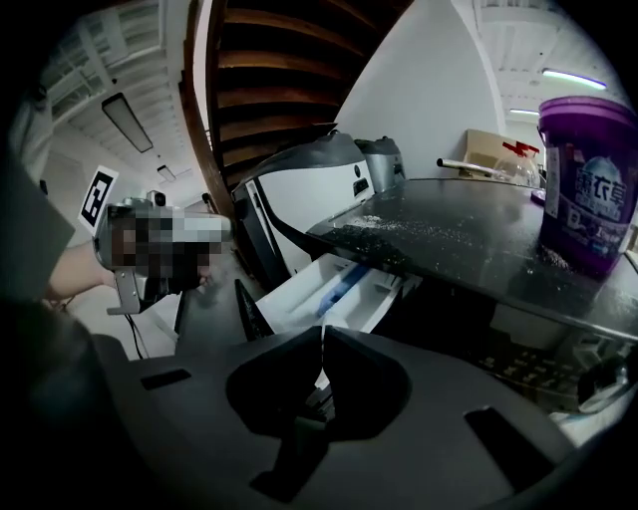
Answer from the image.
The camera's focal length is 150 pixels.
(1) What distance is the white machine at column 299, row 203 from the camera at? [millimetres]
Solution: 510 mm
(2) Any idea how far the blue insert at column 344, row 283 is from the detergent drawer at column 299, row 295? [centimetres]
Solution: 8.5 cm
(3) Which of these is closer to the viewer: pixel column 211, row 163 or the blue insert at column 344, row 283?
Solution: The blue insert at column 344, row 283
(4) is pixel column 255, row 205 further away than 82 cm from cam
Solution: No
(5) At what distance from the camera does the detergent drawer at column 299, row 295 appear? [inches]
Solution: 10.2 in
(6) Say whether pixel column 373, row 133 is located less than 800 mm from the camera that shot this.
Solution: No
